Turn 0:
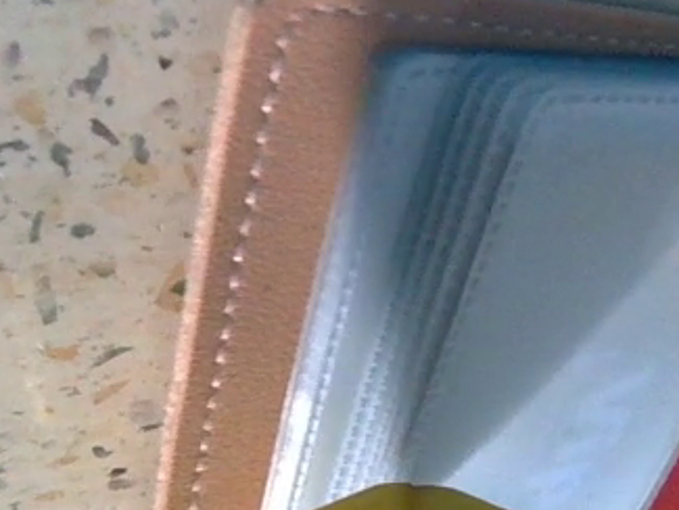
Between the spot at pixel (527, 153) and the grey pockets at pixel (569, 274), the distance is 1.8 centimeters.
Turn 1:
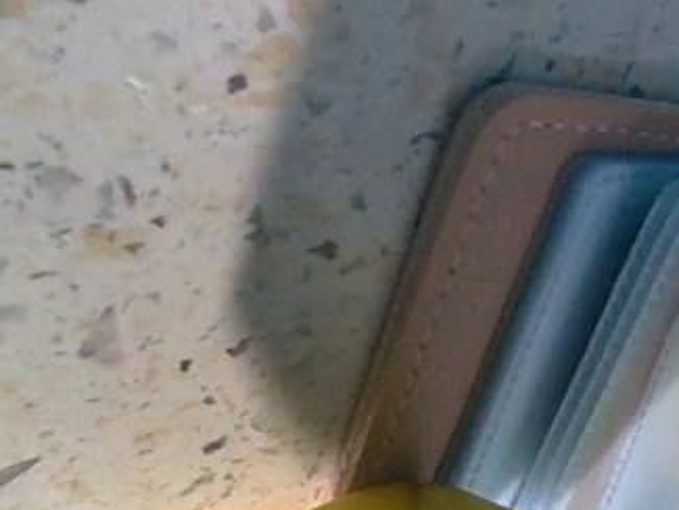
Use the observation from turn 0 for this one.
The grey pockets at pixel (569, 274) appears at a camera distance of 8.4 centimeters.
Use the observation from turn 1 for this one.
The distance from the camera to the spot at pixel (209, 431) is 7.5 centimeters.
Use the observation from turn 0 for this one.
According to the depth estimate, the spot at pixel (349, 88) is 7.0 centimeters from the camera.
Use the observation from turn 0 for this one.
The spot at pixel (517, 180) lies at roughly 7.3 centimeters from the camera.
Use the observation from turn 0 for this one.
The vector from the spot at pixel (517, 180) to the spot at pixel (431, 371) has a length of 2.2 centimeters.
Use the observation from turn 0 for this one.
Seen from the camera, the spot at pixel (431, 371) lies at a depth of 8.4 centimeters.
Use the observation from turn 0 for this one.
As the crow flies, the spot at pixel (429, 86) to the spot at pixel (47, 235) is 3.5 centimeters.
